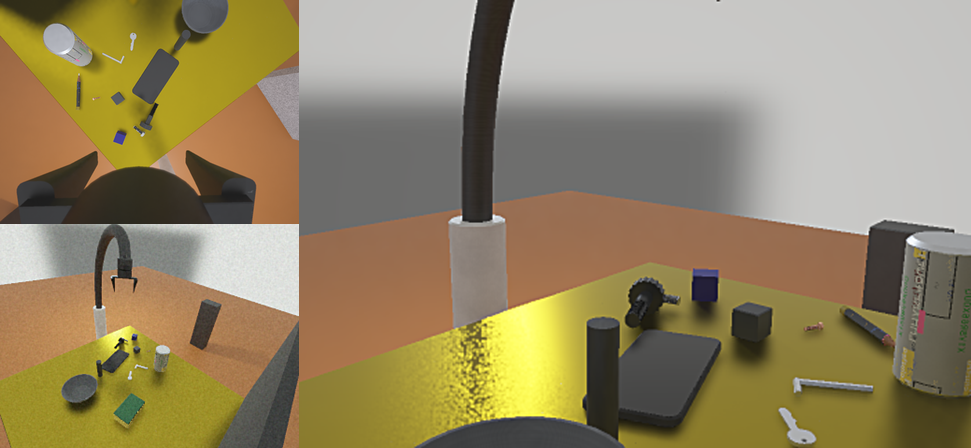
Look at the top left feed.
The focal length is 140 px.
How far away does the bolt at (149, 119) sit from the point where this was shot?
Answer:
42.8 centimetres
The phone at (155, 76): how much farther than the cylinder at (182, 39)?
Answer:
7.1 centimetres
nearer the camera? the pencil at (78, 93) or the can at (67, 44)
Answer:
the can
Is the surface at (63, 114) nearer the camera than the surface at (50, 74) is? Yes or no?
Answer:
no
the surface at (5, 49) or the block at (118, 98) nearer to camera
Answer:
the block at (118, 98)
